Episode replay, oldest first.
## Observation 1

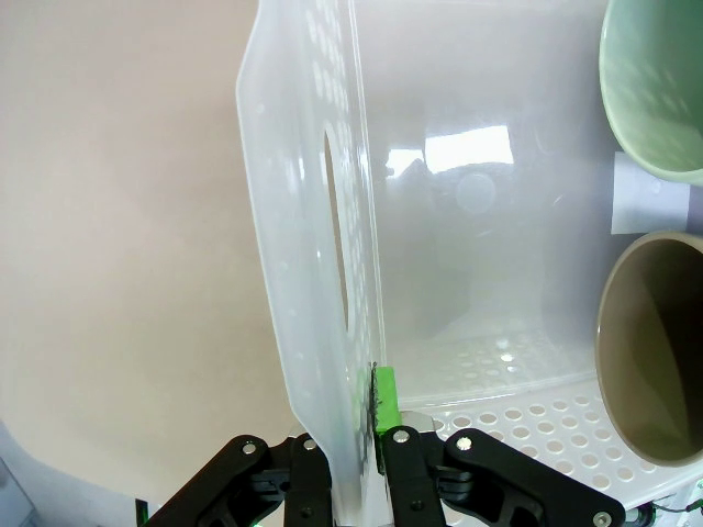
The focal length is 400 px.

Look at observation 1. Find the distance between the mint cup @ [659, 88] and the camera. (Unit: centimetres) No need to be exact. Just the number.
14
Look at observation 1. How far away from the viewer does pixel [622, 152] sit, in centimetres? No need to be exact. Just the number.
17
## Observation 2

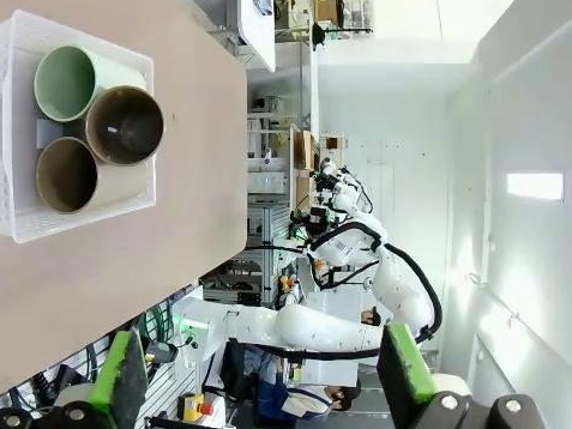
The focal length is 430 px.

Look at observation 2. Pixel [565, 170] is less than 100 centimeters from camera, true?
No
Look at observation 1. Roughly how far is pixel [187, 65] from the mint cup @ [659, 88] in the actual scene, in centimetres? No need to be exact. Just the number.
23
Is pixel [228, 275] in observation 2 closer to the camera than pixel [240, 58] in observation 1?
No
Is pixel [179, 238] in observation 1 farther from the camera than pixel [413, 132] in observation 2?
No
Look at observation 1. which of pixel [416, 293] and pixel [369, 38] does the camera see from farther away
pixel [416, 293]
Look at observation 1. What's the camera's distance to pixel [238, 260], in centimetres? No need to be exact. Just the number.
19
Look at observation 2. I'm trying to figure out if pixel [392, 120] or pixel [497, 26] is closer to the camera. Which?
pixel [497, 26]
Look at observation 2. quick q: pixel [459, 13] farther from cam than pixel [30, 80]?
Yes
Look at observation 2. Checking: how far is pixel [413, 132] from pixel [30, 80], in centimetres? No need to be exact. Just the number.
463
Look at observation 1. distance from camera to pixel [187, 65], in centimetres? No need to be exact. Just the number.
15
